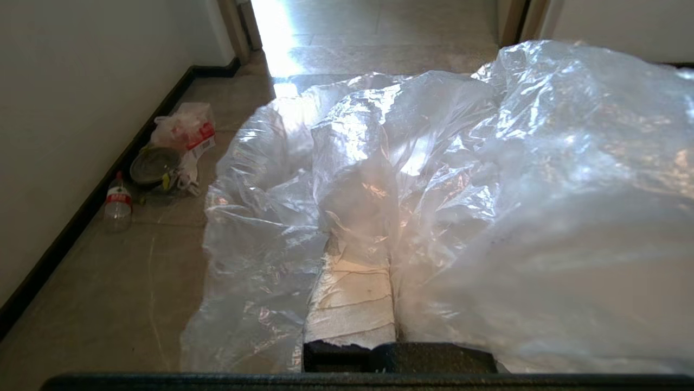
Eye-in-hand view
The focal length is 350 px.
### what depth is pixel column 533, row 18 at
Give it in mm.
Around 1243 mm.

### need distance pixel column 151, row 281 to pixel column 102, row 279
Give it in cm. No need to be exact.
Around 14 cm.

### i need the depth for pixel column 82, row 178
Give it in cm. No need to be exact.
Around 100 cm.

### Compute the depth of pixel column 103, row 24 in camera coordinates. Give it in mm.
Around 1044 mm.

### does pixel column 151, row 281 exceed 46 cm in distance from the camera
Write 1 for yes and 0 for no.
1

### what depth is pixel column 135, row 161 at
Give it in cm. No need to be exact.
Around 106 cm.

